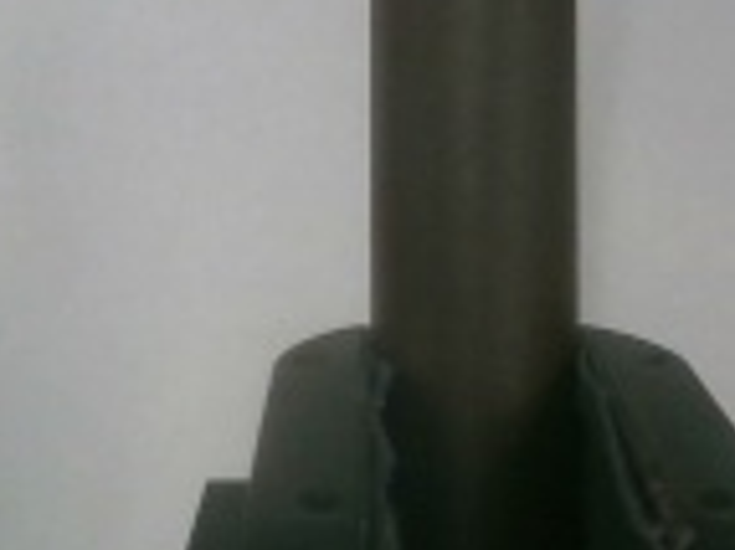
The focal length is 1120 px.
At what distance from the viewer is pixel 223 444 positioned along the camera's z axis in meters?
0.208

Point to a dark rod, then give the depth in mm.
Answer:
[470, 125], 80 mm

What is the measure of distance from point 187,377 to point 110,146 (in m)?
0.055

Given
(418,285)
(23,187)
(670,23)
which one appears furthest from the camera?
(670,23)

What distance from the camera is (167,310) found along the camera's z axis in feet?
0.721

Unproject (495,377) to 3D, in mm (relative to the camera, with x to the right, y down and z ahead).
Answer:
(9, 7, 79)

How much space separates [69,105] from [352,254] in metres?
0.069

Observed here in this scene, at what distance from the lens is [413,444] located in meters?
0.081

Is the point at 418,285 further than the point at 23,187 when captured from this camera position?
No

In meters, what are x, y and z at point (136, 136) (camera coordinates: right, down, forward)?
(-0.049, -0.029, 0.238)

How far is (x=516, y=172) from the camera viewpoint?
80 mm

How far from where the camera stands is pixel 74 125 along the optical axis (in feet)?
0.780

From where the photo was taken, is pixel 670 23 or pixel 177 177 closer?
pixel 177 177

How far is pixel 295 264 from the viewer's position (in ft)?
0.746

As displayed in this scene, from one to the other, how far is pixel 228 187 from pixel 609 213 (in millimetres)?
81

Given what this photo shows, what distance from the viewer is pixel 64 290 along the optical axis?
0.220 meters

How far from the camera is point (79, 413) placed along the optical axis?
208 millimetres

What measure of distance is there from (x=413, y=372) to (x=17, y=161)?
0.172 metres
